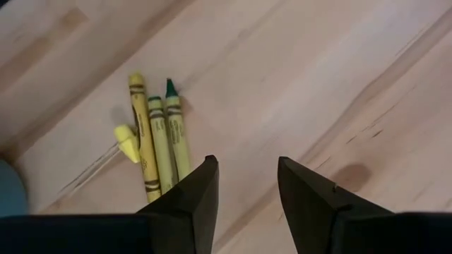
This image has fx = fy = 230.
Q: Want the yellow-green crayon @ (135, 78) farther from the image centre? Push it from which side, right or left?
A) left
B) right
A: B
Q: Which half, bottom or top, does the yellow crayon @ (154, 101) occupy after the frame is given a three-quarter turn clockwise?
A) bottom
B) top
A: A
Q: If the camera were level and pointing due north, would the yellow crayon @ (154, 101) be toward the east or west?
A) east
B) west
A: B
